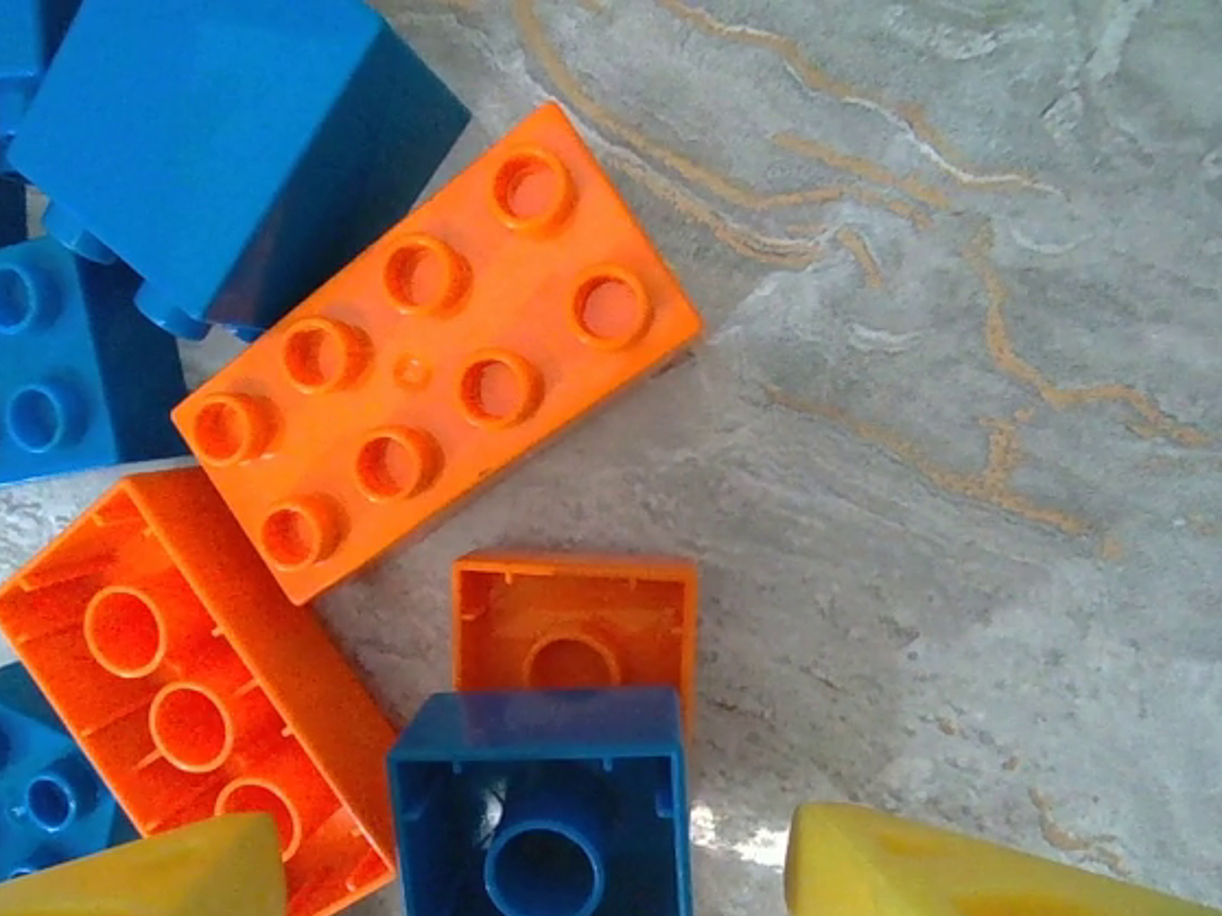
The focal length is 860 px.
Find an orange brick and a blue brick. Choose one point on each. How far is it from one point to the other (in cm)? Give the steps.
Orange brick: at (519, 296), depth ≈ 9.9 cm
Blue brick: at (538, 803), depth ≈ 9.5 cm
Difference in the image plane ≈ 5.8 cm
Depth difference = 9.9 - 9.5 = 0.4 cm
Total distance = √(difference in the image plane² + depth difference²) = √(5.8² + 0.4²) = 5.8 cm
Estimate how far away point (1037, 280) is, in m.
0.104
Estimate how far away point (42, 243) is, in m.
0.113
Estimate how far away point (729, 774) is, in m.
0.122
